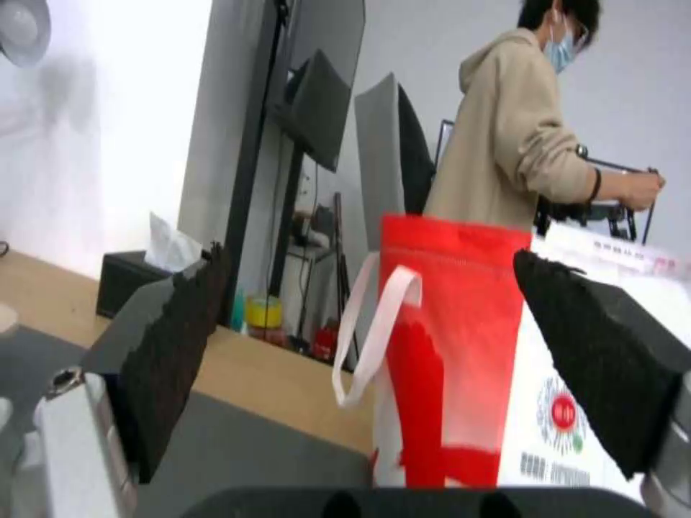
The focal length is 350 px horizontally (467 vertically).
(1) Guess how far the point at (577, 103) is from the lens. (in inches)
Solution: Approx. 106.5 inches
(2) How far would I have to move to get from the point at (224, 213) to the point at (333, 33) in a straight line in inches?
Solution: Approx. 23.7 inches
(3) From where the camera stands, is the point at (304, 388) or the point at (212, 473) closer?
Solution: The point at (212, 473)
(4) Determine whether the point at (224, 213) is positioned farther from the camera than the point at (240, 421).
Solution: Yes
